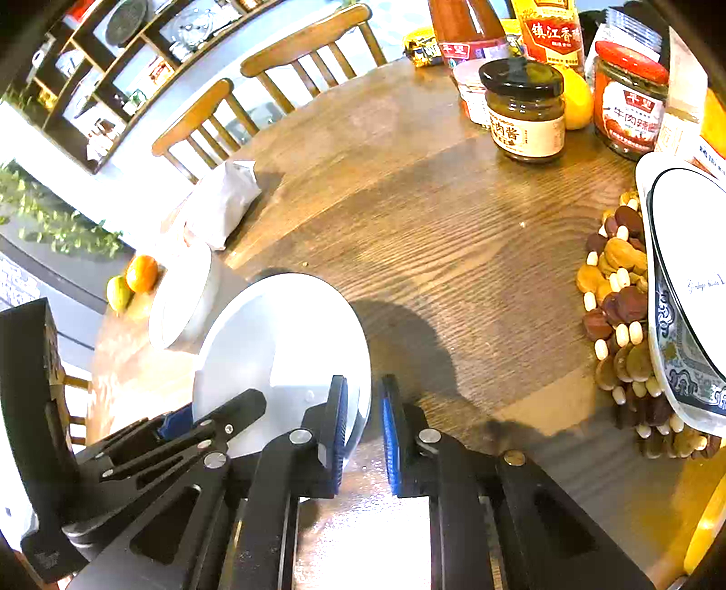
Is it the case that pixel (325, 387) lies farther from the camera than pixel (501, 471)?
yes

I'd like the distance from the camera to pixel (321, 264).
8.1 inches

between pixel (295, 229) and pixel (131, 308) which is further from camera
pixel (131, 308)

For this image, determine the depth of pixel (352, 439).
3.9 inches

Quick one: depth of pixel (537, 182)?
6.1 inches

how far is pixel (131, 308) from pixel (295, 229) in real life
16.1 inches

